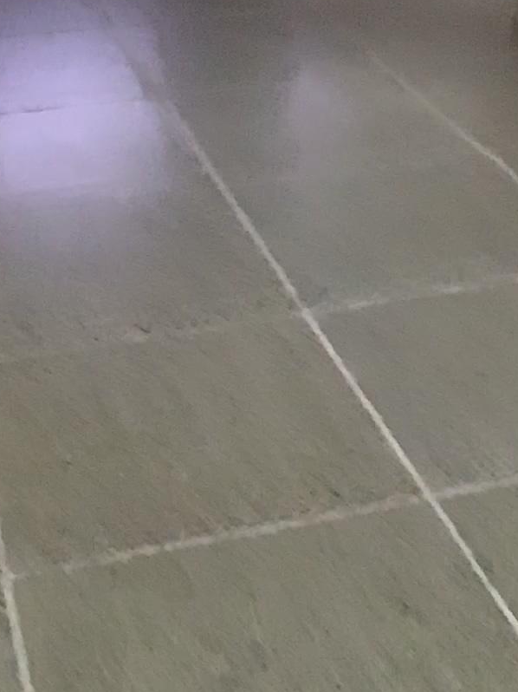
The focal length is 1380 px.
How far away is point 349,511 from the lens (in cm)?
220

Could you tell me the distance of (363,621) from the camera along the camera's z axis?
197 cm

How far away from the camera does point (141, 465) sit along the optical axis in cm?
232

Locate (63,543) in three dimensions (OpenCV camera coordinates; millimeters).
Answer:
(-303, 307, 2137)

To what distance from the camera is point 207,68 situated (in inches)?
163

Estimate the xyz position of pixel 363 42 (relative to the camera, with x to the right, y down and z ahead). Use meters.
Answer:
(0.32, -0.93, 4.31)

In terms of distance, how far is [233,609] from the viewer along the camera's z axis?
200 centimetres

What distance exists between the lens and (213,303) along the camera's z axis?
9.29 feet

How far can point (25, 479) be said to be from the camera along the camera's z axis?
229 centimetres

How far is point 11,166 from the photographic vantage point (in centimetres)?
350

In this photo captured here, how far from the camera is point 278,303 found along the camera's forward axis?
9.26ft
